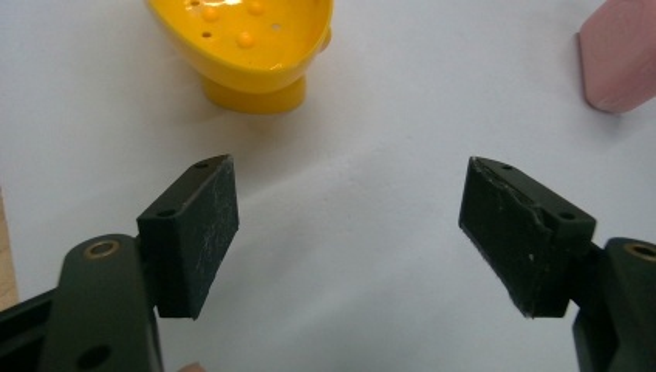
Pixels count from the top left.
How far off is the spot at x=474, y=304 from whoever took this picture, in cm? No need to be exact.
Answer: 14 cm.
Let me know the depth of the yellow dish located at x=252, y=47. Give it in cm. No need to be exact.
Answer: 15 cm.
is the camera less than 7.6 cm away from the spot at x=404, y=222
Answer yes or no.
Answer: No.
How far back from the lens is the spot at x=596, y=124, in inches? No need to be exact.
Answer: 8 in.
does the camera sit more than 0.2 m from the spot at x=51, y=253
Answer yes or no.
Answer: No.
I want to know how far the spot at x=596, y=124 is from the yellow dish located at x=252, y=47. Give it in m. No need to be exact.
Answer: 0.21 m.
